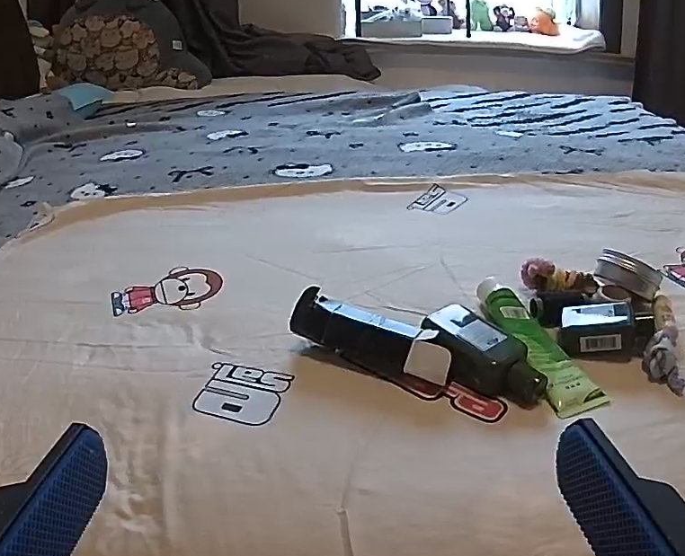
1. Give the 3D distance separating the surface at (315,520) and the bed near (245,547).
Measured in 3D, the distance from the surface at (315,520) to the bed near (245,547) is 4.5cm.
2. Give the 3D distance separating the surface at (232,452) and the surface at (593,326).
Measured in 3D, the distance from the surface at (232,452) to the surface at (593,326) is 29.5cm.
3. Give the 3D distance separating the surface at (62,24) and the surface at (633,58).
Measured in 3D, the distance from the surface at (62,24) to the surface at (633,58) is 200.3cm.
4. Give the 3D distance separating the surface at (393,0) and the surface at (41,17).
Measured in 3D, the distance from the surface at (393,0) to the surface at (41,17) is 152.0cm.
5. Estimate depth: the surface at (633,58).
The surface at (633,58) appears at a camera distance of 167.3cm.
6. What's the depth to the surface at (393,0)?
The estimated depth of the surface at (393,0) from the camera is 230.4cm.
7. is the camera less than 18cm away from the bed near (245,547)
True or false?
false
